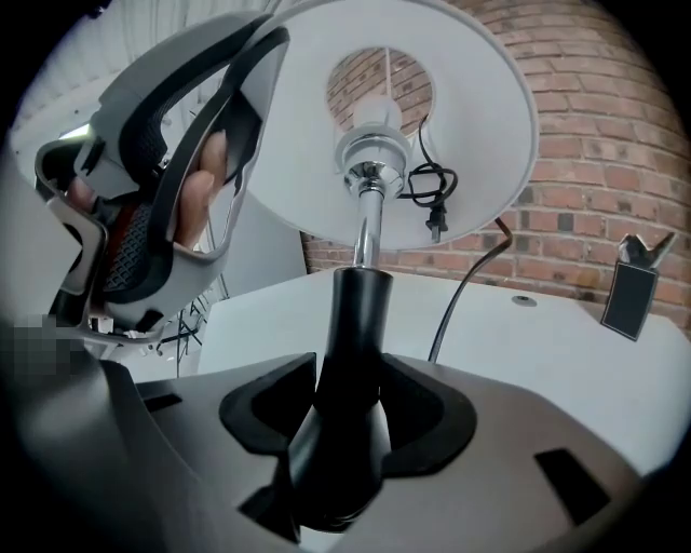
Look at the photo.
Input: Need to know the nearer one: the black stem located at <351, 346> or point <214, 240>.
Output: black stem located at <351, 346>
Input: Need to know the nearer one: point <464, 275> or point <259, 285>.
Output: point <464, 275>
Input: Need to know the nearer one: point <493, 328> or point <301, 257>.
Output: point <493, 328>
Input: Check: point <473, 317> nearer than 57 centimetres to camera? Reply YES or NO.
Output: YES.
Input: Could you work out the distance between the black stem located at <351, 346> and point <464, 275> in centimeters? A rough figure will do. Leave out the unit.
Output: 47
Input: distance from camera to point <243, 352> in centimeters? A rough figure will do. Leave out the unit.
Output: 25
